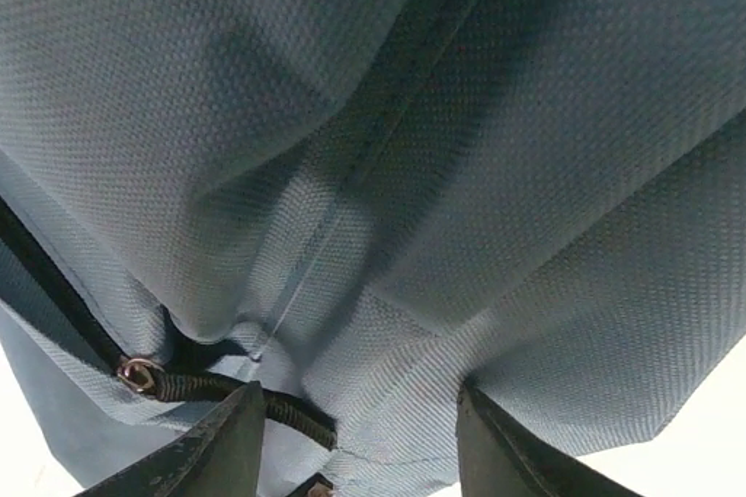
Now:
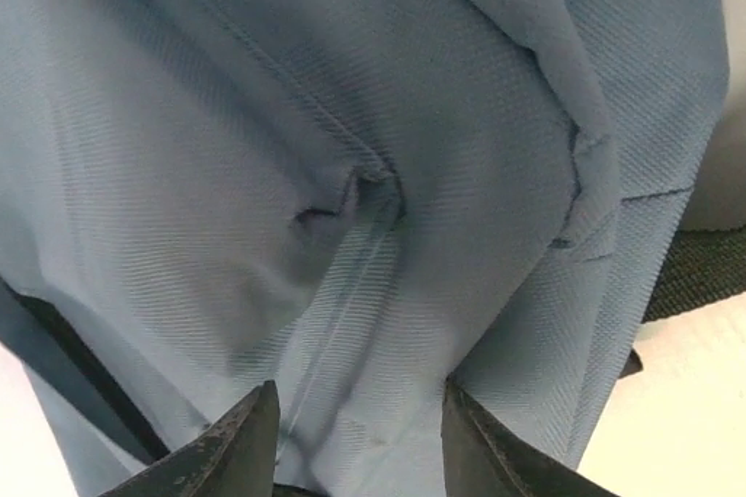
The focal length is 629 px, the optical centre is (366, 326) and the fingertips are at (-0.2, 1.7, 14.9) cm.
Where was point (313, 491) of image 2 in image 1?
[309, 406]
